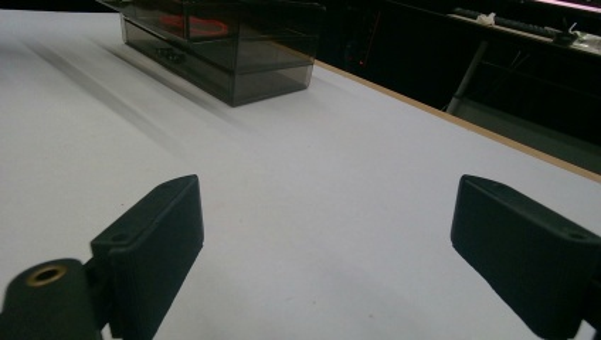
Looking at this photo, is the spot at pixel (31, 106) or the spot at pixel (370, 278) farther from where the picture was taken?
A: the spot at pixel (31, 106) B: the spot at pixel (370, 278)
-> A: the spot at pixel (31, 106)
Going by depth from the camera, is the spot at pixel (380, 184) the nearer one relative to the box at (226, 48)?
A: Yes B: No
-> A: Yes
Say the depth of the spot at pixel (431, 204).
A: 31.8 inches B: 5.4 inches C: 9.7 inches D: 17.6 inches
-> C: 9.7 inches
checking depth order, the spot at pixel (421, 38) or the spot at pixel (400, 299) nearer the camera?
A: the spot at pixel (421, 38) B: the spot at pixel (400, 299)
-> B: the spot at pixel (400, 299)
